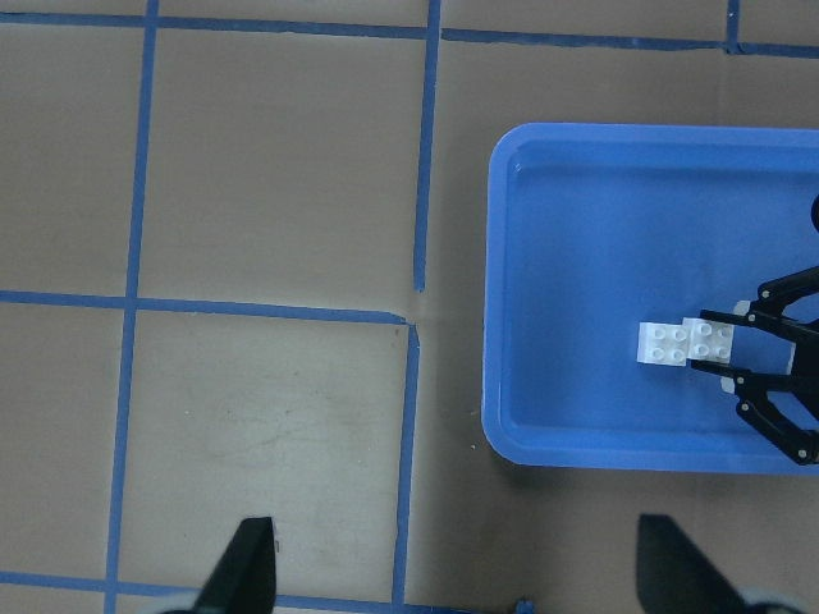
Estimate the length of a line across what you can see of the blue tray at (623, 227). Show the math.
Real size: about 26.4 cm
Edge pixels: (650, 468), (657, 126)
Size in pixels = sqrt((657 - 650)^2 + (468 - 126)^2) = 342 px
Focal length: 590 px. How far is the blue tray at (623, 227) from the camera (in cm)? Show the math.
Depth = focal length * real size / size in pixels = 590 * 26.4 / 342 = 45.5 cm
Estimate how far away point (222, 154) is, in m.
0.502
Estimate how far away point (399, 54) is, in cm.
49.8
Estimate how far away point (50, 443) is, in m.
0.503
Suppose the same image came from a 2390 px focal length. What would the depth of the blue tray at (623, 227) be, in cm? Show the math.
Depth = focal length * real size / size in pixels = 2390 * 26.4 / 342 = 184.5 cm
